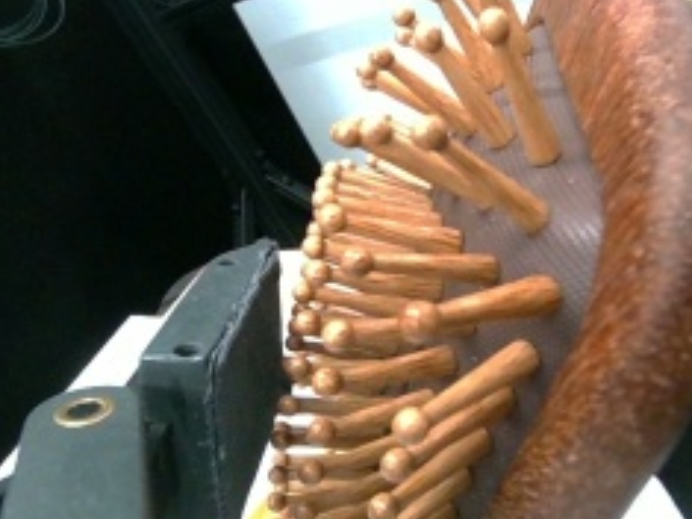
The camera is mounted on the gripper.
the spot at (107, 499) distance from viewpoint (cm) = 6
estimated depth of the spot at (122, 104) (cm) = 141
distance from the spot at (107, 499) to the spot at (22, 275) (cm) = 138
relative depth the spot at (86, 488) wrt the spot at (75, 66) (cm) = -127
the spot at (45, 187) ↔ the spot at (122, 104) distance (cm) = 24
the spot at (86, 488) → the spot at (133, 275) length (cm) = 148
